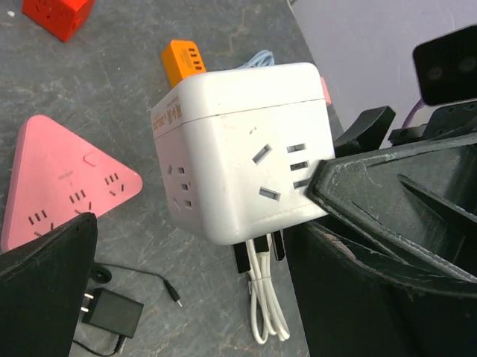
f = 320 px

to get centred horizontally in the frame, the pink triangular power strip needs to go right.
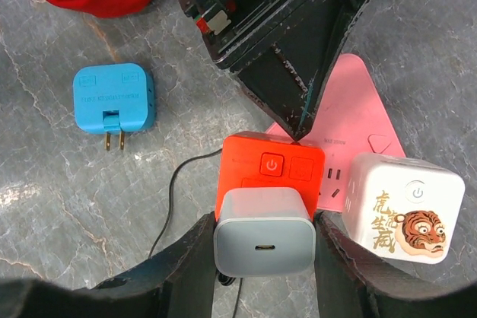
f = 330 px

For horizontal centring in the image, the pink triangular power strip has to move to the left.
